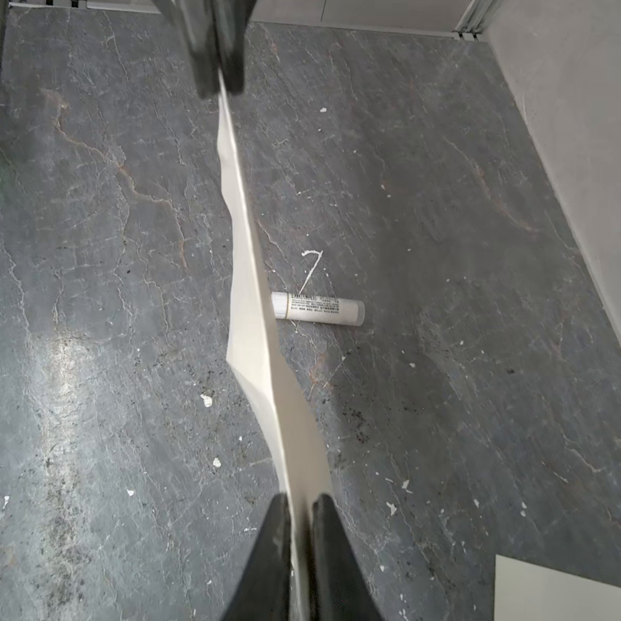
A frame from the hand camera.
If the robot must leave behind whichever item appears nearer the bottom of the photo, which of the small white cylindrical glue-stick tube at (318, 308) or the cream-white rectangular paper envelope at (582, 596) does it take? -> the small white cylindrical glue-stick tube
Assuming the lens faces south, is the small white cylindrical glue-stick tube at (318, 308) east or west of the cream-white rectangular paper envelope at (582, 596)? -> east
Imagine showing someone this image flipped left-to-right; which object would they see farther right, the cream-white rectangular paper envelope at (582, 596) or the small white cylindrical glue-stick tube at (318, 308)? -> the small white cylindrical glue-stick tube
